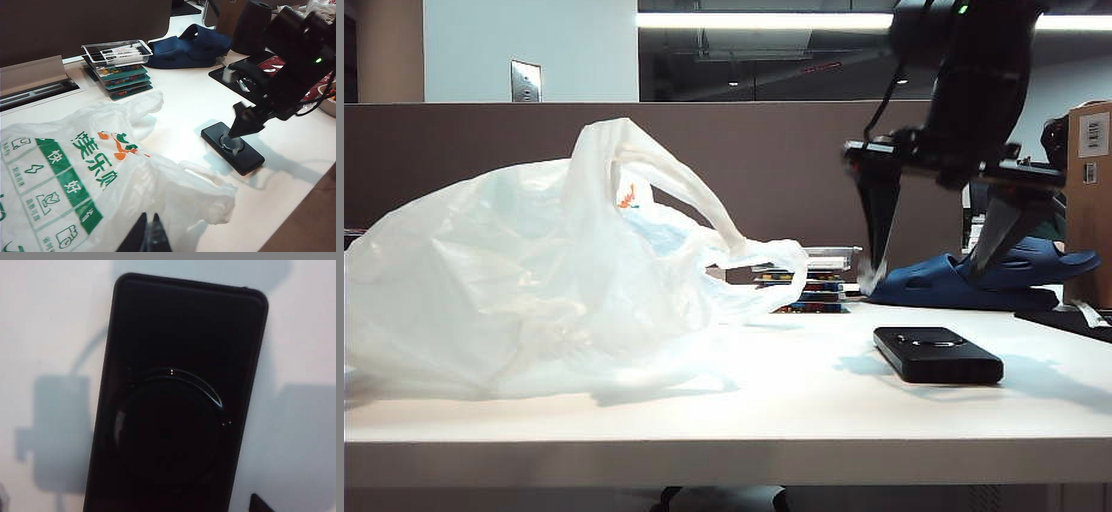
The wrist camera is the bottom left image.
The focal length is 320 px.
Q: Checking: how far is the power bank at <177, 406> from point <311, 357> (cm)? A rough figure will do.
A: 7 cm
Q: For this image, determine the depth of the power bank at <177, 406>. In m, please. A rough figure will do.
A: 0.15 m
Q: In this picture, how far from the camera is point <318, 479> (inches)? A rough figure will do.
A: 7 in
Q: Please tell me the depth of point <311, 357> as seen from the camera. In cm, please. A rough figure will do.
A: 16 cm
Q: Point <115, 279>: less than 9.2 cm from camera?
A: No
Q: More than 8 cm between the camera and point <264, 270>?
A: Yes
